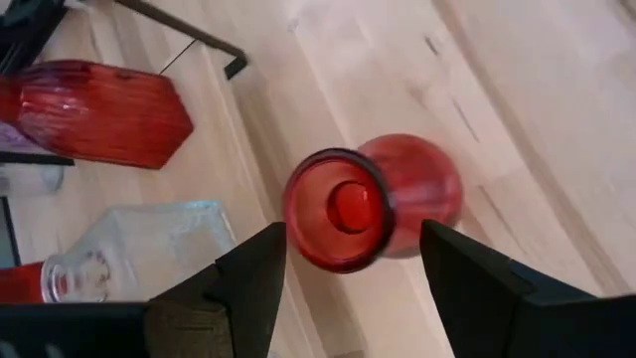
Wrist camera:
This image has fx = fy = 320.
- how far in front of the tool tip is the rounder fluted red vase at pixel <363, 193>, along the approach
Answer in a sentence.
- The approach depth from the fingertips to the rounder fluted red vase at pixel <363, 193> is about 9 mm.
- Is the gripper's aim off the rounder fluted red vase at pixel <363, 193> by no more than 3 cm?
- Yes.
